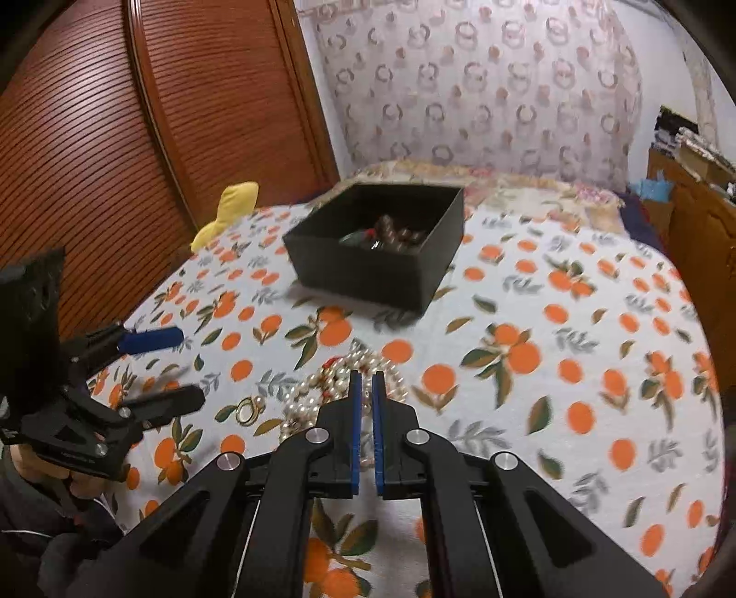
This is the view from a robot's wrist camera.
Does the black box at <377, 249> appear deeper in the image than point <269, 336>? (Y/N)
N
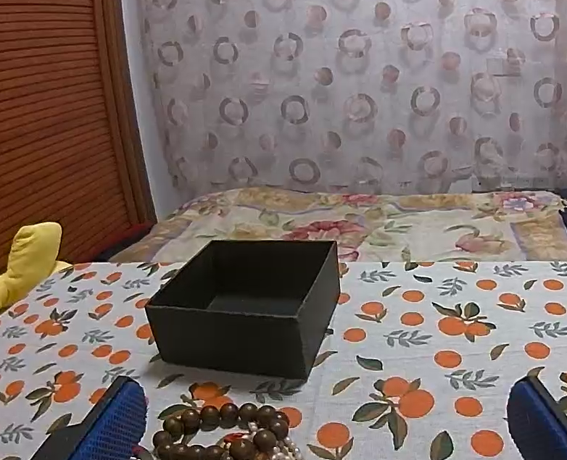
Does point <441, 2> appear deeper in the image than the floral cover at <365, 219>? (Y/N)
Y
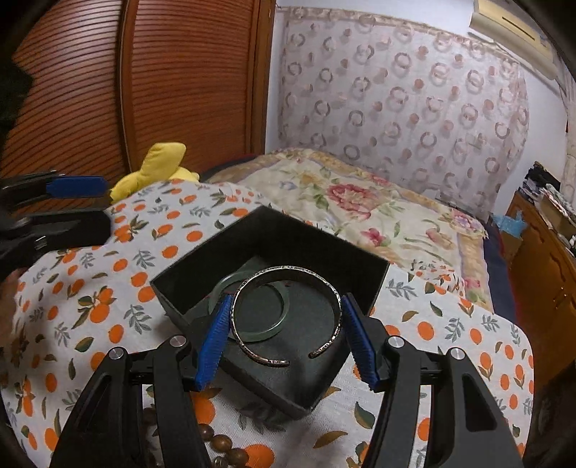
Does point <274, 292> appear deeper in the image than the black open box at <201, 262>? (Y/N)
Y
